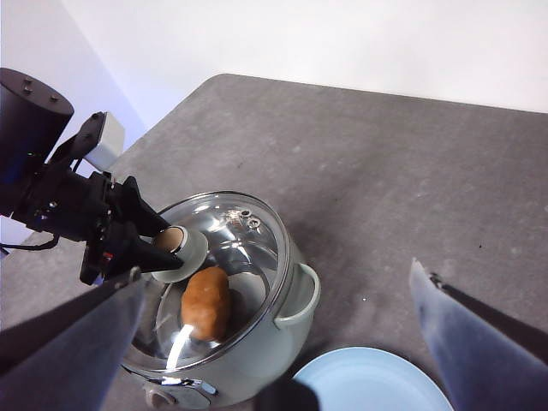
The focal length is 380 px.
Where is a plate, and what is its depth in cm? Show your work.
Position in the image: (354, 377)
Endpoints: (294, 378), (429, 378)
Apparent size = 429 − 294 = 135 px
Real size ≈ 14.8 cm
Depth = focal length × real size ÷ apparent size = 380 × 14.8 ÷ 135 = 41.7 cm
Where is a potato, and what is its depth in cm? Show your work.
Position in the image: (206, 295)
Endpoints: (205, 269), (205, 340)
Apparent size = 340 − 269 = 71 px
Real size ≈ 8.6 cm
Depth = focal length × real size ÷ apparent size = 380 × 8.6 ÷ 71 = 46.0 cm
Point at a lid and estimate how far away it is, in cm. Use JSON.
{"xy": [248, 241], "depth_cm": 52.6}
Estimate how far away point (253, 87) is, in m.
0.964
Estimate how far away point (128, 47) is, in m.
1.268
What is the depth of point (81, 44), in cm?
136.1
